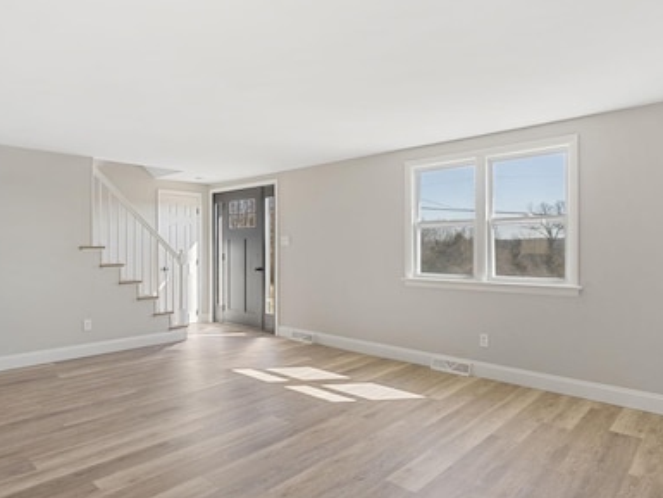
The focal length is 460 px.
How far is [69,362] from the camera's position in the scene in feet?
16.4

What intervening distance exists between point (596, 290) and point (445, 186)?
68.7 inches

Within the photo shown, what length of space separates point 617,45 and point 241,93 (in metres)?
2.27

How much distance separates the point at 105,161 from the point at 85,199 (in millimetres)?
607

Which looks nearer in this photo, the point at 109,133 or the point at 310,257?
the point at 109,133

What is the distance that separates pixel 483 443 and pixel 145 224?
4.86m

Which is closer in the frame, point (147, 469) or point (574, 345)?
point (147, 469)

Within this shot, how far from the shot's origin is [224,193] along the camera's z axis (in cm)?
754

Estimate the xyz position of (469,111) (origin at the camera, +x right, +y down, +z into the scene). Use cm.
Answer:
(108, -109, 370)

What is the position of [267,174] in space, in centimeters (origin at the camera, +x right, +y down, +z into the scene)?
(-95, -109, 673)

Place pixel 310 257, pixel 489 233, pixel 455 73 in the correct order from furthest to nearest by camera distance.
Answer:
1. pixel 310 257
2. pixel 489 233
3. pixel 455 73

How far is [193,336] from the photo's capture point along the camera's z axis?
651 cm

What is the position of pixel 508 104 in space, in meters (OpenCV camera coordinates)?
(1.33, -1.09, 3.54)

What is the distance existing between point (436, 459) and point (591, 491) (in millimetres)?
807

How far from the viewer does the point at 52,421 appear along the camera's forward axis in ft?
10.9

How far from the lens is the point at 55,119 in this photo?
3820mm

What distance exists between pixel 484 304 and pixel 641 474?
2026 millimetres

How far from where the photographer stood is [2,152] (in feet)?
15.4

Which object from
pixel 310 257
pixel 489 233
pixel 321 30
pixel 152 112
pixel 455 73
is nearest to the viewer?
pixel 321 30

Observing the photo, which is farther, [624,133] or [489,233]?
[489,233]

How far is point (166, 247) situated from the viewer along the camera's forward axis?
6291 mm

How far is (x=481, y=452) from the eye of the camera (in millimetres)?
2942

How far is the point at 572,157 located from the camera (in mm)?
3996
